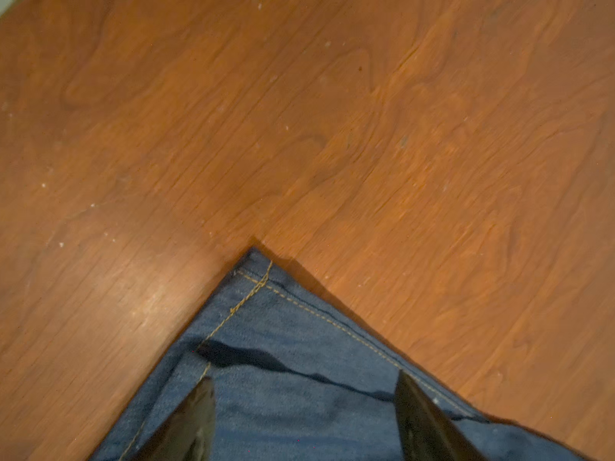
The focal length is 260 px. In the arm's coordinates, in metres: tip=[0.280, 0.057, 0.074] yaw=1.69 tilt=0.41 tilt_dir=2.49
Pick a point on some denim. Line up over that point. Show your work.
Denim: pixel (303, 375)
Spot straight below the gripper: (275, 312)
Offset right in the image ≈ 0.019 m
Offset up in the image ≈ -0.046 m
Image right, in the arm's axes = (cos(yaw), sin(yaw)) = (cos(1.69), sin(1.69)) = (-0.119, 0.993)
Image up, in the arm's axes = (-sin(yaw), cos(yaw)) = (-0.993, -0.119)
Move = offset right * image right + offset up * image up = 0.019 * (-0.119, 0.993) + (-0.046) * (-0.993, -0.119) = (0.043, 0.024) m
New position = tip + move = (0.280, 0.057) + (0.043, 0.024) = (0.323, 0.081) m
Length of the move = sqrt(0.043^2 + 0.024^2) = 0.049 m
Already lined up (within 0.02 m)? 0.049 >= 0.02, so no
